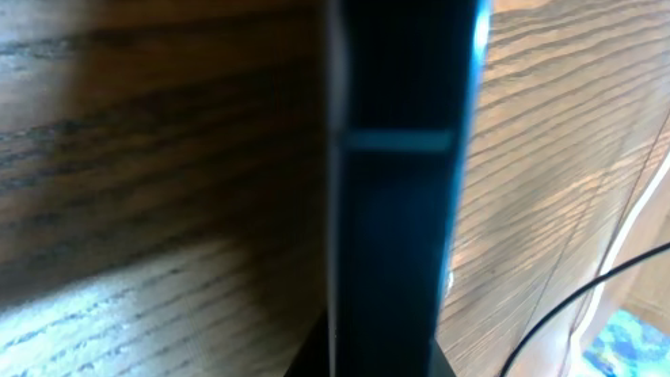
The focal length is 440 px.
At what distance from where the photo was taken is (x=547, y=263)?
30.0 cm

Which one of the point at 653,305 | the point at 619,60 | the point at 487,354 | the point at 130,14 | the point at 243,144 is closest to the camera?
the point at 130,14

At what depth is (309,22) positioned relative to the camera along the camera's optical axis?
8.8cm

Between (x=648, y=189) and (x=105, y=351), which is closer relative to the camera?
(x=105, y=351)

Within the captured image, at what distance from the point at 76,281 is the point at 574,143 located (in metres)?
0.235

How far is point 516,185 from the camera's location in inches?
7.81

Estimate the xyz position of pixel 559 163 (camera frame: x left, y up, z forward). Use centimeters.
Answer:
(-12.0, 1.3, 22.7)

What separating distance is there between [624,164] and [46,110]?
1.257 ft

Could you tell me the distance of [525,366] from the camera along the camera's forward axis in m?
0.406

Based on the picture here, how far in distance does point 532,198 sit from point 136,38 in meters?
0.205

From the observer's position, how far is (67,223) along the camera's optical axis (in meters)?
0.075

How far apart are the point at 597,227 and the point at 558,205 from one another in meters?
0.143

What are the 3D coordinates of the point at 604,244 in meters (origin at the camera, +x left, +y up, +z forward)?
(-0.266, -0.056, 0.421)

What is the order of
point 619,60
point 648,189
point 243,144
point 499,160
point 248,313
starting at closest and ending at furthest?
point 243,144, point 248,313, point 499,160, point 619,60, point 648,189

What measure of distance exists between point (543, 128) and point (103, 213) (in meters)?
0.179

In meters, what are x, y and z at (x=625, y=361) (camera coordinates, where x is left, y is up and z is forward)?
(-0.594, -0.353, 0.870)

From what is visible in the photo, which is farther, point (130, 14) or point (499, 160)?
point (499, 160)

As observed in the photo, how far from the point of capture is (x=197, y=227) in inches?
3.63

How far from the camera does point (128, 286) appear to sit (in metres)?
0.087

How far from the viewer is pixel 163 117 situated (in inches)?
3.05

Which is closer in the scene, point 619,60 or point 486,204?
point 486,204

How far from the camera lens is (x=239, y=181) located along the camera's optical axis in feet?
0.308

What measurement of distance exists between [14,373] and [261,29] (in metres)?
0.075
